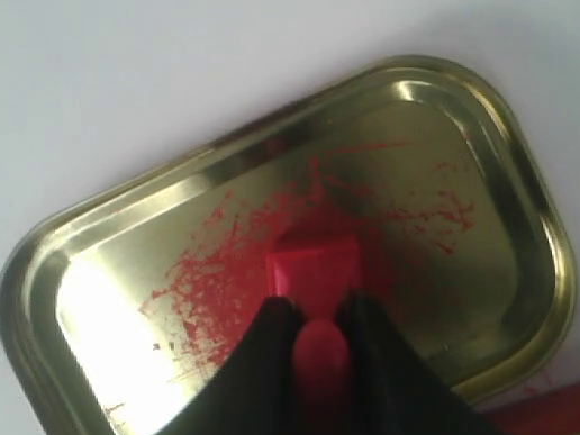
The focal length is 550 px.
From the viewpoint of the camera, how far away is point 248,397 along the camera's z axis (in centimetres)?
8.0

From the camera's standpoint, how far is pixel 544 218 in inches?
5.56

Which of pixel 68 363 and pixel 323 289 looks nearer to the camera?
pixel 323 289

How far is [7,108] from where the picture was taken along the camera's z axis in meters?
0.15

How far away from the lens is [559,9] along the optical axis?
0.14 m

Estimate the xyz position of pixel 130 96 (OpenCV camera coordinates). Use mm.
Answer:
(-41, -32, 144)

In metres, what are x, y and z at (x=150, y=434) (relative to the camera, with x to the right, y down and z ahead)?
(-0.037, 0.058, 0.154)

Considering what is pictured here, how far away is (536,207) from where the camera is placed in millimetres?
141

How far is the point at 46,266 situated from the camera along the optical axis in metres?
0.15

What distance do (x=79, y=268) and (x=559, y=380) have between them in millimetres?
130

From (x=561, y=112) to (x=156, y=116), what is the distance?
0.10 meters

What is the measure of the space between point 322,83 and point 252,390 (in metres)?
0.09

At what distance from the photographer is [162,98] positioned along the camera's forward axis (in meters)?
0.14

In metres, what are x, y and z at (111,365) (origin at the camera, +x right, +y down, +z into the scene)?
(-0.047, 0.039, 0.153)

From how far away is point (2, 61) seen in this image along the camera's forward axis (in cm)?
14.6

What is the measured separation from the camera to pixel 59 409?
0.506 feet

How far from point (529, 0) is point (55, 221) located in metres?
0.13

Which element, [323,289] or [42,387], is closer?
[323,289]

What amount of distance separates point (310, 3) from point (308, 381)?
0.305ft

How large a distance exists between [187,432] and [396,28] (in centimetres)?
10.8
